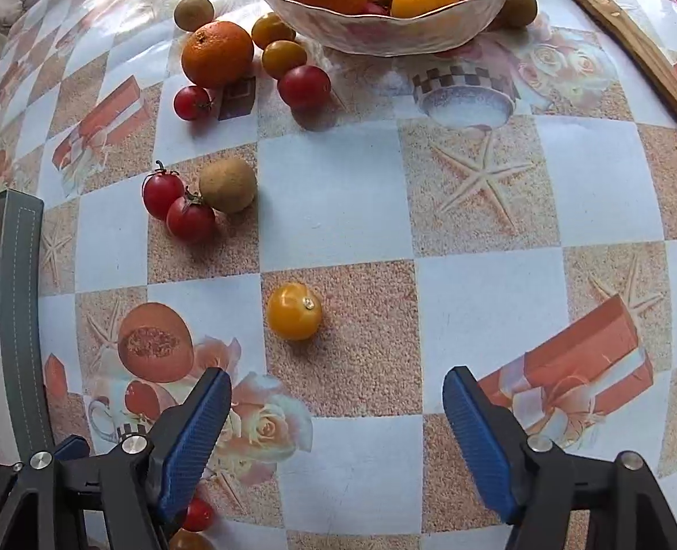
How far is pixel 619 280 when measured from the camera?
0.12 m

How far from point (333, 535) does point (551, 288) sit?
151 mm

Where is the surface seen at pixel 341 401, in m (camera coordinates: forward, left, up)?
(0.141, -0.001, -0.053)

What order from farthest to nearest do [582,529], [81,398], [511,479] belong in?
[81,398], [582,529], [511,479]

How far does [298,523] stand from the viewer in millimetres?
139

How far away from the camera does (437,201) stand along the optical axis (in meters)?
0.14

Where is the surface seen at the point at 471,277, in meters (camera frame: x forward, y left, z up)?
(0.136, -0.054, -0.001)

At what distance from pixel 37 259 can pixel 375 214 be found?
0.24 m

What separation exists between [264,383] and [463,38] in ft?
0.58

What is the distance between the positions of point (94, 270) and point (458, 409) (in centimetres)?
20.1

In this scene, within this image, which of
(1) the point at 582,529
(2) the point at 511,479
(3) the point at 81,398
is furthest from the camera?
(3) the point at 81,398

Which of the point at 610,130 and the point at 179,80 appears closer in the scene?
the point at 610,130

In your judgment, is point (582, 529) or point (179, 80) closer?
point (582, 529)

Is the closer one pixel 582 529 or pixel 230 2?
pixel 582 529

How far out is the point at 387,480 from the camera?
13.4 centimetres

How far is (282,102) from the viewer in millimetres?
158

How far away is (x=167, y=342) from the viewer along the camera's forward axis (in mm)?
159

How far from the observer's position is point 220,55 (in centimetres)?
13.9

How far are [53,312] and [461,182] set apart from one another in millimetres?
254

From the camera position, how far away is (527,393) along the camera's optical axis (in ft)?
0.42

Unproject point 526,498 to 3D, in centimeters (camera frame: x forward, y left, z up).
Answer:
(5.5, -3.9, -4.6)

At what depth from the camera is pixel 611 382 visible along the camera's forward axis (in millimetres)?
119

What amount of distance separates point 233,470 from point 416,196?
0.15m
